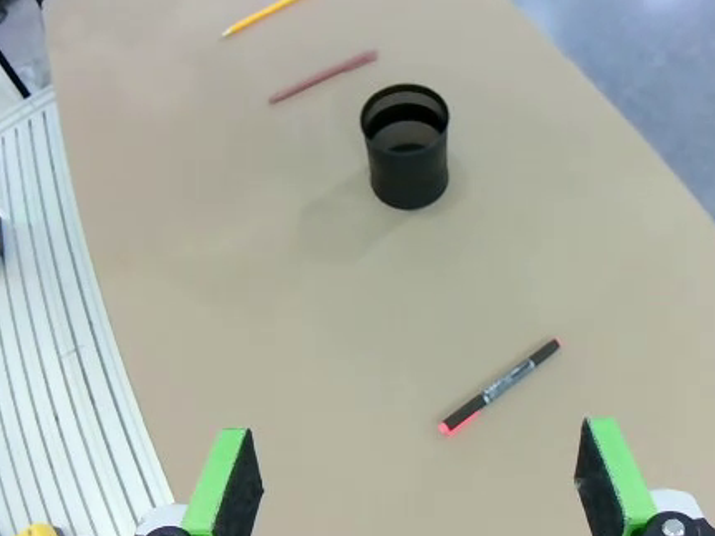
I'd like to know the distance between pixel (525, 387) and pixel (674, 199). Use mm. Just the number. 263
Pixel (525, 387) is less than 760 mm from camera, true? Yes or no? yes
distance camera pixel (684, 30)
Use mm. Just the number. 1894
